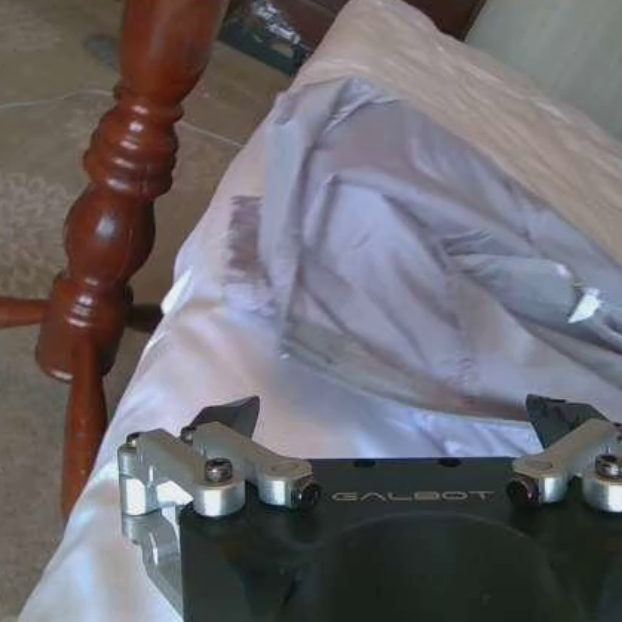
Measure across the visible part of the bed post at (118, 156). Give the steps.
True size ≈ 9.3 cm
Edge pixels: (90, 149), (171, 171)
Apparent size = sqrt((171 - 90)^2 + (171 - 149)^2) = 84 px
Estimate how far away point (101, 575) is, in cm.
18.2
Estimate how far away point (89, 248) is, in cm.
72.7
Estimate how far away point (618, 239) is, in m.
0.76
